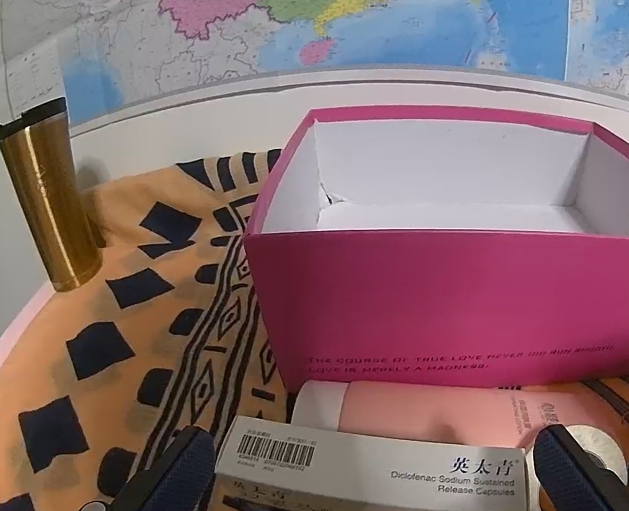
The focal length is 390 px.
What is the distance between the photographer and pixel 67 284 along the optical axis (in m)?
0.362

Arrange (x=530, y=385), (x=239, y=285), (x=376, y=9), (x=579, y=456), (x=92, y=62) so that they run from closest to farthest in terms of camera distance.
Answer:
(x=579, y=456), (x=530, y=385), (x=239, y=285), (x=376, y=9), (x=92, y=62)

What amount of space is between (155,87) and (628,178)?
0.519 metres

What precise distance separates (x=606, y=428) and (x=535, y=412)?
0.055m

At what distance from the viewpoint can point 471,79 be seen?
1.203 feet

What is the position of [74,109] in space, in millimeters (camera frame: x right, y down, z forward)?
(-345, -219, 444)

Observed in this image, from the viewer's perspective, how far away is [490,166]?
1.178 feet

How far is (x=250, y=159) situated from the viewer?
0.418 metres

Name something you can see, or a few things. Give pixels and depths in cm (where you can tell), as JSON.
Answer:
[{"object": "pink bottle", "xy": [424, 409], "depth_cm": 16.5}, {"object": "white medicine carton", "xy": [373, 478], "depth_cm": 10.9}, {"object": "gold tumbler", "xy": [47, 198]}]

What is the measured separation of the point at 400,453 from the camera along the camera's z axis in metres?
0.114

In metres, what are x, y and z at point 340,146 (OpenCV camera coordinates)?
(0.023, -0.108, 0.371)

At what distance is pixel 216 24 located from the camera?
14.81 inches

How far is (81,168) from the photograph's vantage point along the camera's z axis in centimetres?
48.9

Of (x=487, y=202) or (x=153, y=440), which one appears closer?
(x=153, y=440)

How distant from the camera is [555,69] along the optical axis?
0.337 metres

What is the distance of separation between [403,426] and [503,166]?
30.3cm

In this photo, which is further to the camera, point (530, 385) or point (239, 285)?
point (239, 285)

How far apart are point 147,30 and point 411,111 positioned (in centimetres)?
33.3
